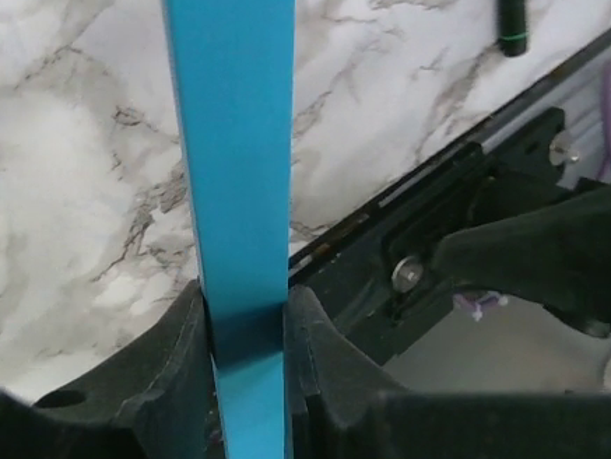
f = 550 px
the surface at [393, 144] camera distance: 35cm.
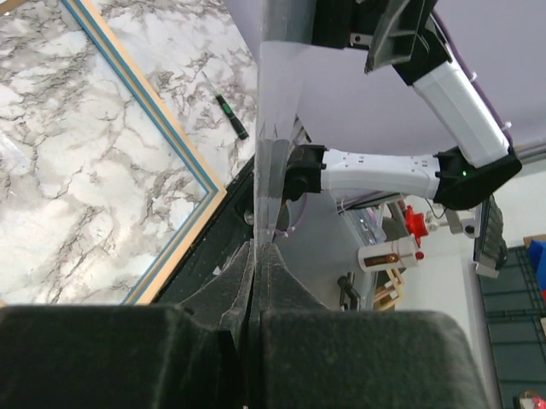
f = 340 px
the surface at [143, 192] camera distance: 46cm.
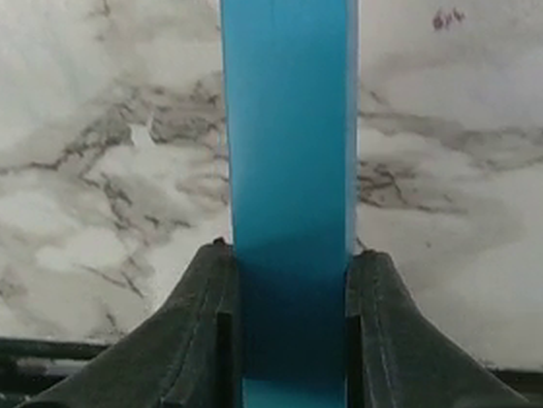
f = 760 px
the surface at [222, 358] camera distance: 11cm.
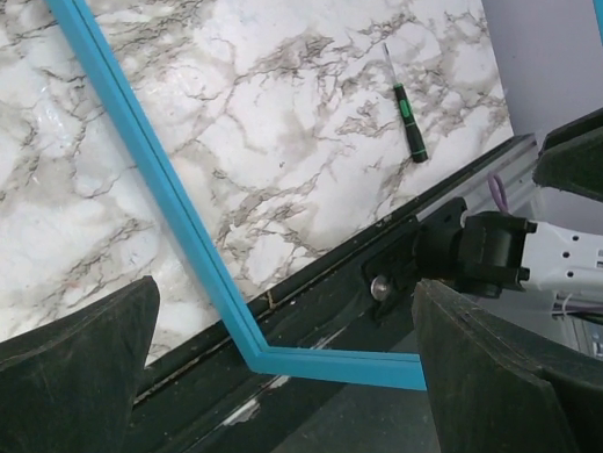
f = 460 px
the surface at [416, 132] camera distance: 55cm.
